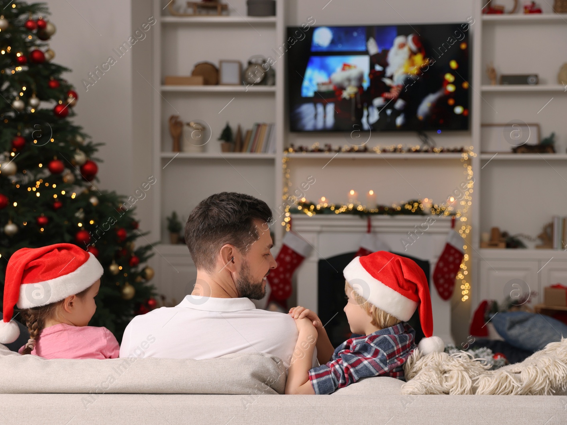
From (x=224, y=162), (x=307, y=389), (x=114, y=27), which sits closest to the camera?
(x=307, y=389)

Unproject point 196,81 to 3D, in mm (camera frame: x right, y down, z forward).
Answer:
(-695, -1040, 4102)

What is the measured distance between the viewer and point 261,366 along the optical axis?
1.04 meters

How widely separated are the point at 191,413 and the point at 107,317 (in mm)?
1891

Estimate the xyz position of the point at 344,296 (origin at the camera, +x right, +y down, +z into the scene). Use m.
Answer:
(0.46, 0.63, 3.89)

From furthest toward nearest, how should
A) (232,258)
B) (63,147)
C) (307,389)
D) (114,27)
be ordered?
(114,27) → (63,147) → (232,258) → (307,389)

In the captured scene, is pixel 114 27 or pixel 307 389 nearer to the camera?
pixel 307 389

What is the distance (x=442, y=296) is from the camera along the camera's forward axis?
12.5 ft

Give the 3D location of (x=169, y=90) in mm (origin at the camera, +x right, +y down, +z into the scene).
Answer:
(-918, -986, 4150)

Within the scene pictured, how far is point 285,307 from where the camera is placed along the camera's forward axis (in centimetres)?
402

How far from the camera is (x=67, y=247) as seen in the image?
142cm

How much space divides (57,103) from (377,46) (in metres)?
2.40

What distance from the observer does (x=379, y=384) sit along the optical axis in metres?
1.05

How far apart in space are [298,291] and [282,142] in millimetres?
1177

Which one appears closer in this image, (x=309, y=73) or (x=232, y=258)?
(x=232, y=258)

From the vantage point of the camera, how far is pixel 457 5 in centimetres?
415

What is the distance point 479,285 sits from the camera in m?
4.00

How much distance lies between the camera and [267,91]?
4.11m

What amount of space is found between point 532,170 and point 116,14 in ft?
11.1

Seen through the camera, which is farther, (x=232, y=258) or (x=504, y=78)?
(x=504, y=78)

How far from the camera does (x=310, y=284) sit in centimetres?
393

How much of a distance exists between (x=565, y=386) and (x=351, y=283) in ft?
1.64

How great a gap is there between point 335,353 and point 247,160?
327cm
